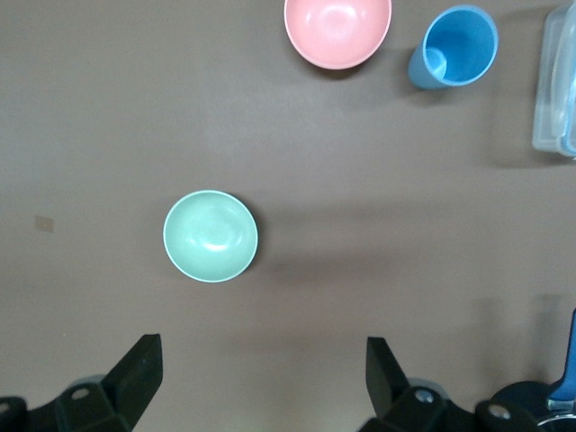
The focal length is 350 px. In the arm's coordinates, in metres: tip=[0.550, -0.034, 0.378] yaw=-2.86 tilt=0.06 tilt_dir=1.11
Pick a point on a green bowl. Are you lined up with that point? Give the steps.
Green bowl: at (211, 231)
Going straight down, the gripper lands at: (290, 217)
Gap right in the picture ≈ -0.124 m
Gap up in the picture ≈ -0.022 m
Picture right, in the arm's axes = (cos(yaw), sin(yaw)) = (cos(-2.86), sin(-2.86)) = (-0.961, -0.278)
Picture up, in the arm's axes = (-sin(yaw), cos(yaw)) = (0.278, -0.961)
Move = gap right × picture right + gap up × picture up = -0.124 × (-0.961, -0.278) + (-0.022) × (0.278, -0.961) = (0.113, 0.056) m
Target = tip + move = (0.550, -0.034) + (0.113, 0.056) = (0.663, 0.022) m
Length of the move = √(0.113² + 0.056²) = 0.126 m
Lined up (within 0.02 m)? 0.126 ≥ 0.02, so no
